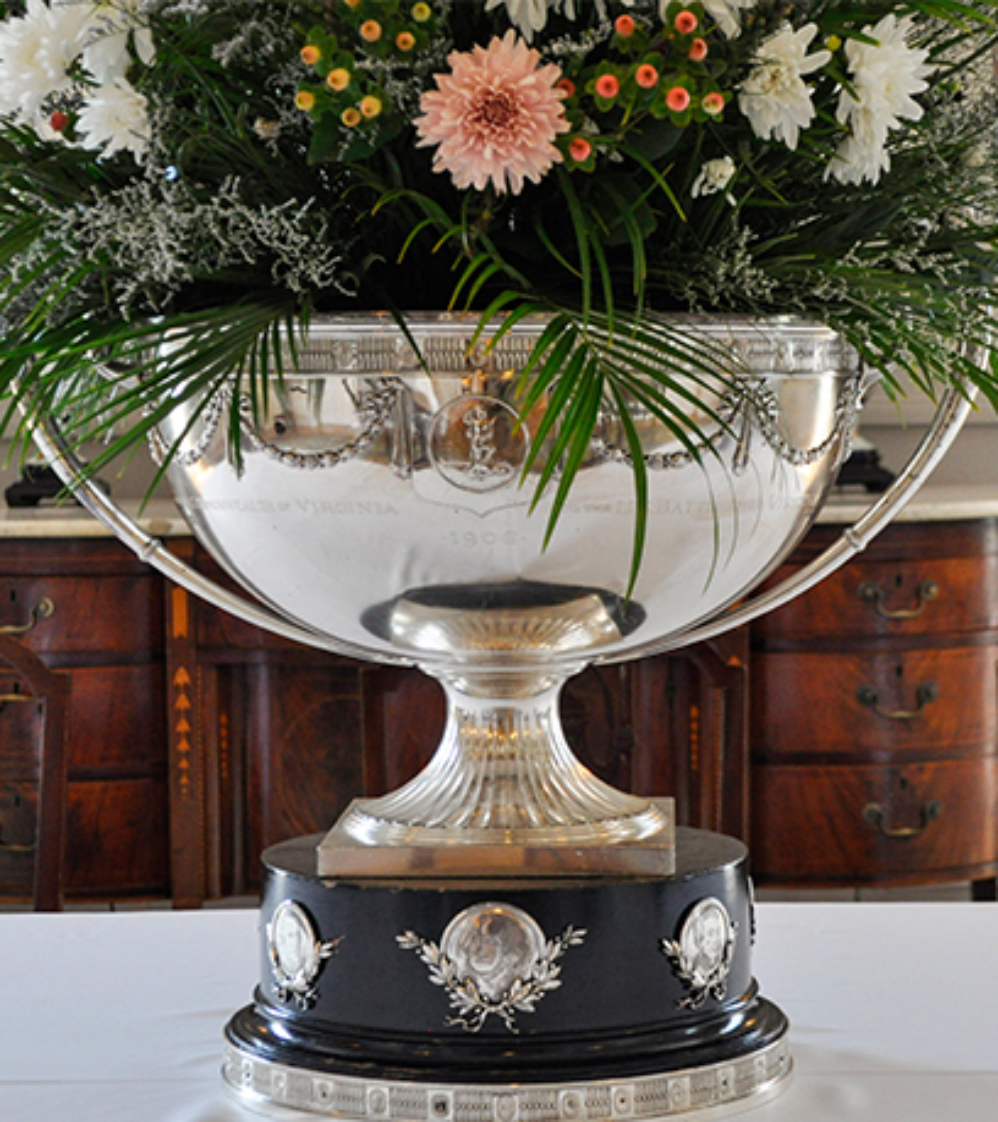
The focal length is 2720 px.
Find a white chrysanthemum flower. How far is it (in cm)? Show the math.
Position in the image: (876, 99)
Edges: (852, 182), (901, 20)
Size in pixels = sqrt((901 - 852)^2 + (182 - 20)^2) = 169 px
True size ≈ 8.9 cm
Depth = focal length * true size / size in pixels = 2720 * 8.9 / 169 = 143.2 cm
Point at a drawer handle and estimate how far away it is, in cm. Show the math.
Position in the image: (881, 600)
Edges: (859, 597), (935, 597)
Size in pixels = 935 - 859 = 76 px
True size ≈ 10.5 cm
Depth = focal length * true size / size in pixels = 2720 * 10.5 / 76 = 375.8 cm
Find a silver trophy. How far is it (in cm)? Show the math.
Position in the image: (480, 570)
Edges: (284, 614), (847, 443)
Size in pixels = sqrt((847 - 284)^2 + (614 - 443)^2) = 588 px
True size ≈ 31.6 cm
Depth = focal length * true size / size in pixels = 2720 * 31.6 / 588 = 146.2 cm
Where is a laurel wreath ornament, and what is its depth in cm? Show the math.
Position in the image: (698, 979)
Edges: (661, 947), (725, 991)
Size in pixels = sqrt((725 - 661)^2 + (991 - 947)^2) = 78 px
True size ≈ 4.2 cm
Depth = focal length * true size / size in pixels = 2720 * 4.2 / 78 = 146.5 cm
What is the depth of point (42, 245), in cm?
148.2
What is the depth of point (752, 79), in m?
1.397
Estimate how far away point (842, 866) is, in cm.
381.5
